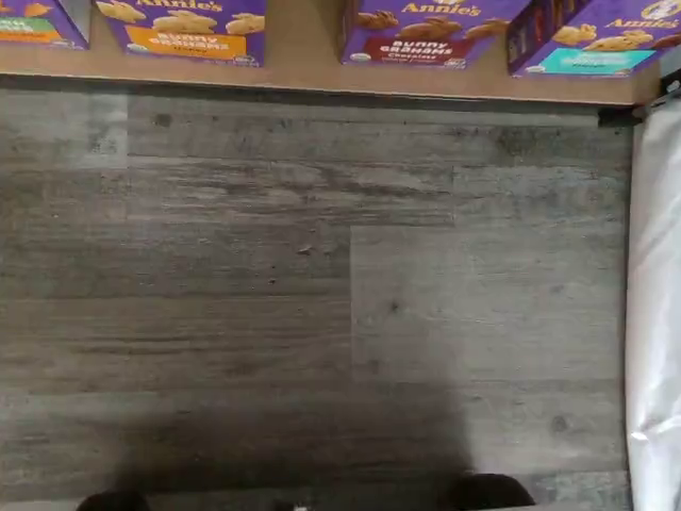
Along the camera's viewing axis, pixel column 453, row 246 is 76.3 cm out.
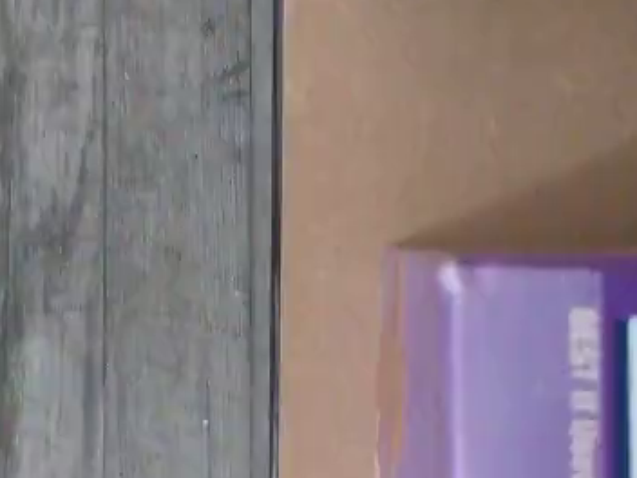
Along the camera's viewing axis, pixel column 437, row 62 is 28.8 cm out.
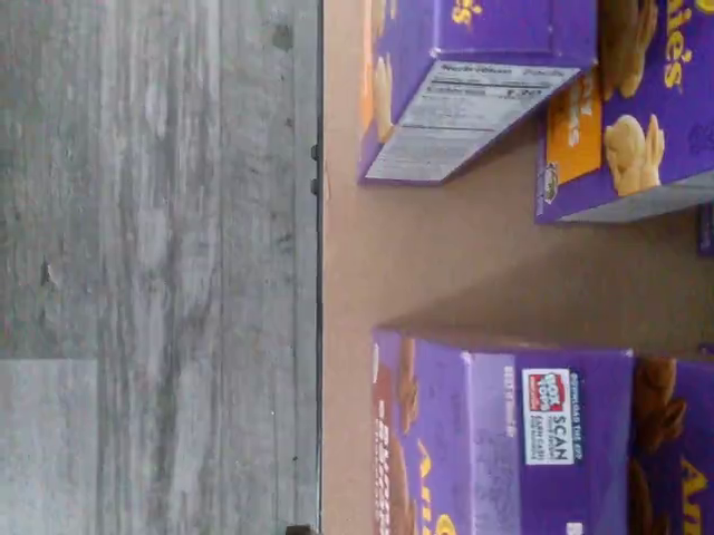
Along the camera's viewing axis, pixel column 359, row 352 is 37.5 cm out.
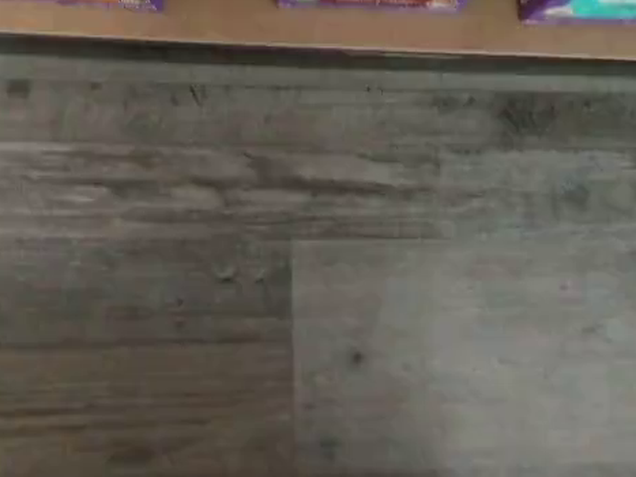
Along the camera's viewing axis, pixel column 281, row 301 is 65.1 cm out.
